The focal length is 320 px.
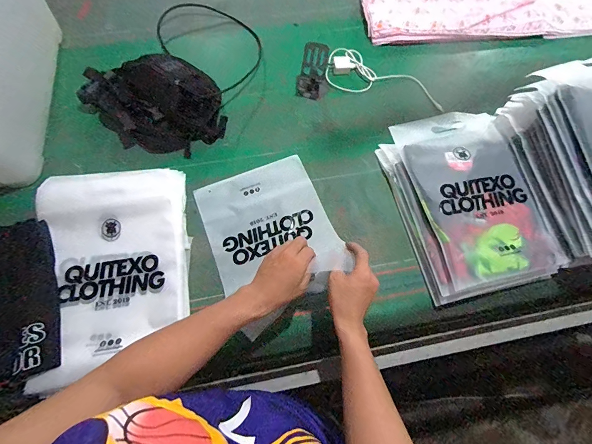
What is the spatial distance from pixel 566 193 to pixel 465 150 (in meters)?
0.19

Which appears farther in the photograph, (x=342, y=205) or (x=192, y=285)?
(x=342, y=205)

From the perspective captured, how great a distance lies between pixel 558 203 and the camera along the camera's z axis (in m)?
0.61

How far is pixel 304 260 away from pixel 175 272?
10.54 inches

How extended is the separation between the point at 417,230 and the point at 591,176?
29.7 cm

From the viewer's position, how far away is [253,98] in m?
0.80

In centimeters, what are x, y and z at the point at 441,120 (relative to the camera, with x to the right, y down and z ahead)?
(32.2, -22.3, 70.3)

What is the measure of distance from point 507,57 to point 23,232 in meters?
1.22

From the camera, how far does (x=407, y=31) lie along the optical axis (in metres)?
0.86

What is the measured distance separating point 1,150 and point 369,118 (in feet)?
2.64

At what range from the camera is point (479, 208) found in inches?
24.78

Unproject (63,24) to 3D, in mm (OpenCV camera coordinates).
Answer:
(-656, -556, 899)

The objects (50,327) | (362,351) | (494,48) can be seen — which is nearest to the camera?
(362,351)

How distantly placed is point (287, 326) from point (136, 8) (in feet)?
3.59

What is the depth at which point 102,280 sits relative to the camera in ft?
1.99

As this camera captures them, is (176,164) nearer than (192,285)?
No

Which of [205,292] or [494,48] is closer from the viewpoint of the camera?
[205,292]

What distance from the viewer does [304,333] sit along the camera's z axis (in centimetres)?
59.7

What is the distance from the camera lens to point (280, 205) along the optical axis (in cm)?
69.7

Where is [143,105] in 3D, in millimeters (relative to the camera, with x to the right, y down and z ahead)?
(-357, -273, 748)

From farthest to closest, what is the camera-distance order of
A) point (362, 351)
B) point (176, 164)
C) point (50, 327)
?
point (176, 164) > point (50, 327) > point (362, 351)

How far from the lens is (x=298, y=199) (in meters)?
0.70

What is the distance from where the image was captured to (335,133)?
2.567 feet
